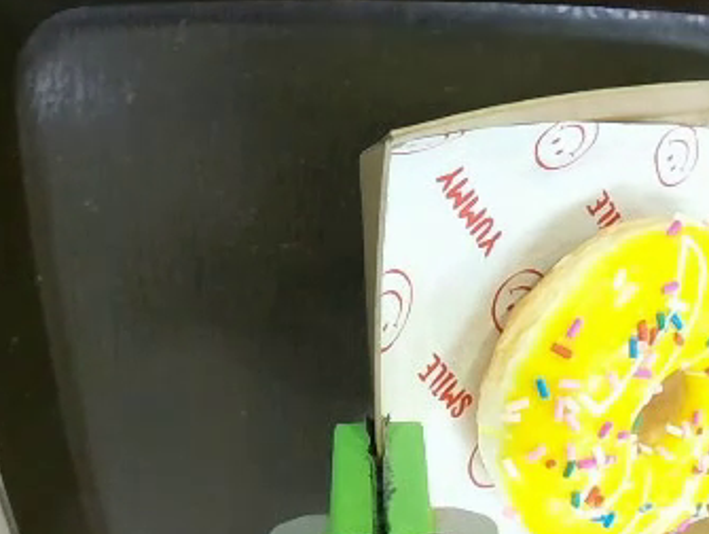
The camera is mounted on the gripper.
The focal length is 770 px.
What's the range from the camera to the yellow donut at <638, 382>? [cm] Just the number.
16.6
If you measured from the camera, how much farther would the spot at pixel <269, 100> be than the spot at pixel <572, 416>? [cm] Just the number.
3.9
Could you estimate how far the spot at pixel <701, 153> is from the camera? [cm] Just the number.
16.4
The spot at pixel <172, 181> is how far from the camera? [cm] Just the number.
20.9
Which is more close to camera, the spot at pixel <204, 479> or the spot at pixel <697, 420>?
spot at pixel <697, 420>
